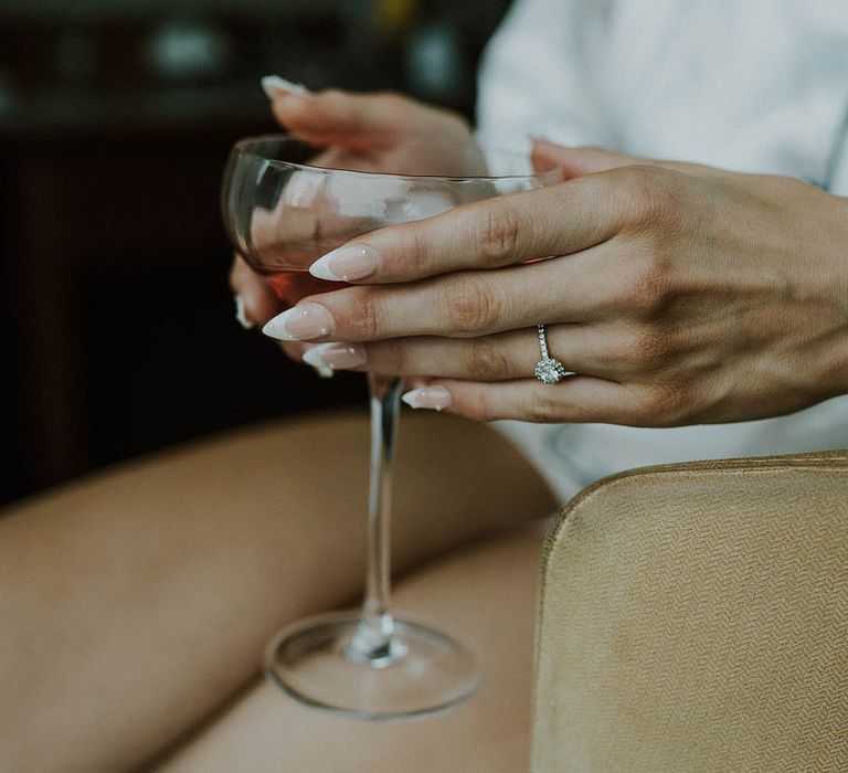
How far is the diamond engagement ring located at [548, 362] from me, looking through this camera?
Looks like 44cm.
